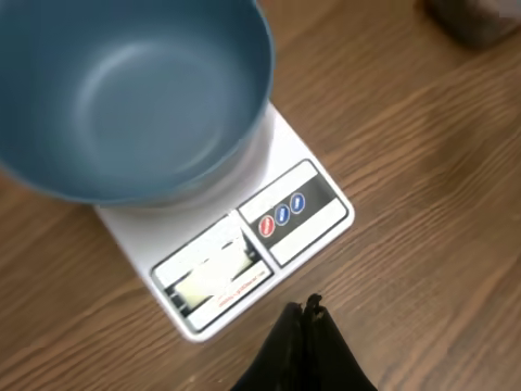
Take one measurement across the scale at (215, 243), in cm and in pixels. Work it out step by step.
Real span ≈ 15.0 cm
Edge pixels: (143, 280), (313, 155)
Span in the image = sqrt((313 - 143)^2 + (280 - 155)^2) = 211 px
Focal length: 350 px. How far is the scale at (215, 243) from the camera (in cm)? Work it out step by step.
Distance = focal length * real span / span in the image = 350 * 15.0 / 211 = 24.9 cm
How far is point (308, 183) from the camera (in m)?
0.270
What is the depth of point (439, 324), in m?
0.270
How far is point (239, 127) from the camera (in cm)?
24.6
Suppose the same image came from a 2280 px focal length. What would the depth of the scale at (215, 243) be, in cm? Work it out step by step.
Distance = focal length * real span / span in the image = 2280 * 15.0 / 211 = 162.1 cm
